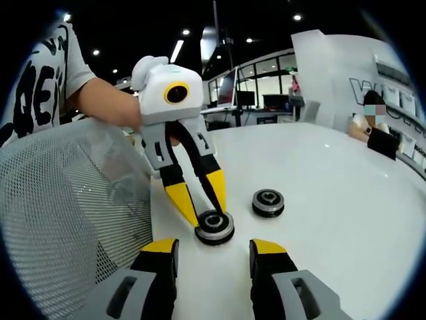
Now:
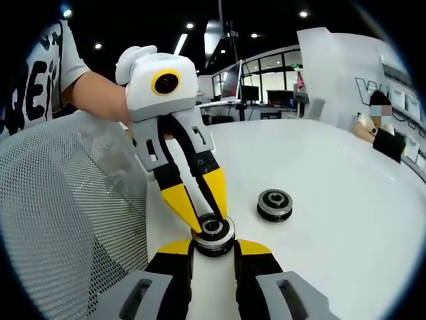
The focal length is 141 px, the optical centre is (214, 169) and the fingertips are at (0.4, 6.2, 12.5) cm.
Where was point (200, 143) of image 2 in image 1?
[203, 147]
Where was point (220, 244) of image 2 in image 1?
[221, 235]
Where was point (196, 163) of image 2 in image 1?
[200, 164]
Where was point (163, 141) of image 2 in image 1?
[169, 145]
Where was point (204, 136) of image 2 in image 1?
[207, 141]
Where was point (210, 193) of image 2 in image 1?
[212, 190]
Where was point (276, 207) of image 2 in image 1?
[269, 204]
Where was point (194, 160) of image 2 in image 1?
[198, 162]
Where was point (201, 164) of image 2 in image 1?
[204, 165]
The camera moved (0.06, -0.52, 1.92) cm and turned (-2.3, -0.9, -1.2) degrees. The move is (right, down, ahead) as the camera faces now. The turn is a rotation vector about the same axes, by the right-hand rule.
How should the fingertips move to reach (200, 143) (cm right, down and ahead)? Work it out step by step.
Same point in image 1: (203, 147)
Lens distortion: small
Corrected for the turn = (203, 147) rotated by (2.3, 0.9, 1.2) degrees = (206, 141)
Parallax in x = 206 - 200 = 6 px, too small to triangulate
Depth ≈ 13.8 cm
Right of the camera = (x - centre x) * depth / focal length = (200 - 214) * 13.8 / 141 = -1.4 cm
Down from the camera = (y - centre y) * depth / focal length = (143 - 169) * 13.8 / 141 = -2.5 cm
From the fingertips = (right, down, depth) - fingertips = (-1.4, -2.5, 13.8) - (0.4, 6.2, 12.5) = (-1.8, -8.7, 1.3) cm
Would the fingertips close on that exact spot? no
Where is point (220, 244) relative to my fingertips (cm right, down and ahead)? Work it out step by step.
Same point in image 1: (221, 235)
Lens distortion: small
Corrected for the turn = (221, 235) rotated by (2.3, 0.9, 1.2) degrees = (222, 228)
Parallax in y = 228 - 244 = -16 px
Pixels from centre = 228 - 169 = 59 px
Depth = (focal length * move down - pixels from centre * move ahead) / parallax = (141 * (-0.52) - 59 * 1.92) / (-16) = (-73.32 - 113.28) / (-16) = -186.6 / (-16) = 11.7 cm
Right of the camera ≈ 0.6 cm
Down from the camera ≈ 6.9 cm
From the fingertips = (right, down, depth) - fingertips = (0.6, 6.9, 11.7) - (0.4, 6.2, 12.5) = (0.2, 0.7, -0.8) cm
Would the fingertips close on that exact spot? yes
